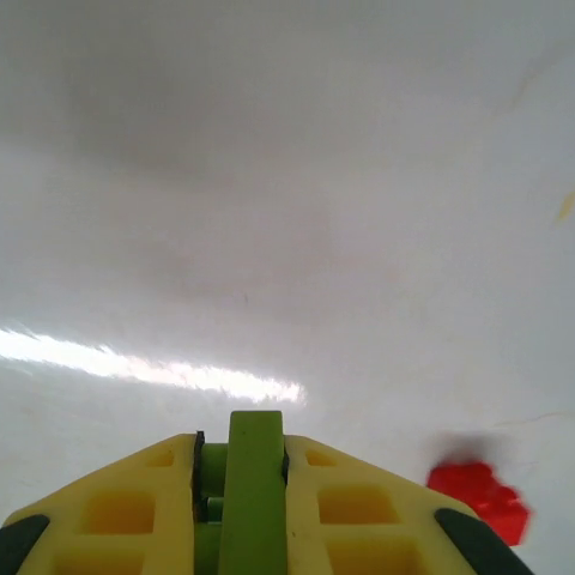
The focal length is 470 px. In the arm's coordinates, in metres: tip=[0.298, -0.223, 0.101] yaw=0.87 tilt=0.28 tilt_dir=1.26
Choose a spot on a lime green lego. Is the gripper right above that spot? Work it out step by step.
Lime green lego: pixel (253, 478)
Where the gripper would land: (180, 310)
Gap right in the image ≈ -0.003 m
Gap up in the image ≈ 0.011 m (measured parallel to the ground, though from here the point appears below the landing spot)
Image right, in the arm's axes = (cos(yaw), sin(yaw)) = (cos(0.87), sin(0.87)) = (0.645, 0.764)
Image up, in the arm's axes = (-sin(yaw), cos(yaw)) = (-0.764, 0.645)
Move = gap right × image right + gap up × image up = -0.003 × (0.645, 0.764) + 0.011 × (-0.764, 0.645) = (-0.010, 0.005) m
New position = tip + move = (0.298, -0.223) + (-0.010, 0.005) = (0.288, -0.218) m
Length of the move = √((-0.010)² + 0.005²) = 0.011 m
Lined up (within 0.02 m)? 0.011 < 0.02, so yes
